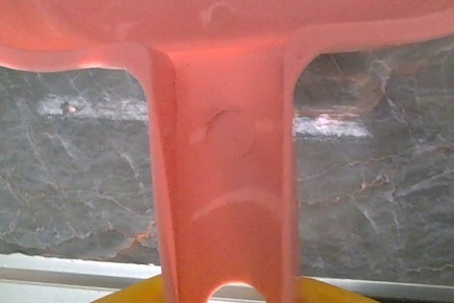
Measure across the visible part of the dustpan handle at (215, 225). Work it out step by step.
Actual size ≈ 2.4 cm
Endpoints: (160, 229), (296, 221)
Size in pixels = √((296 - 160)² + (229 - 221)²) = 136 px
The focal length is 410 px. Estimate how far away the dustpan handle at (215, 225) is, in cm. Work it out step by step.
Depth = focal length × actual size / size in pixels = 410 × 2.4 / 136 = 7.2 cm
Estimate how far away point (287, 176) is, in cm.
7.0
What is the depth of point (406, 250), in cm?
17.1
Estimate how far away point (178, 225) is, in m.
0.074
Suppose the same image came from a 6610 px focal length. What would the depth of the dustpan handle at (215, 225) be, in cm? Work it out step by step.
Depth = focal length × actual size / size in pixels = 6610 × 2.4 / 136 = 116.6 cm
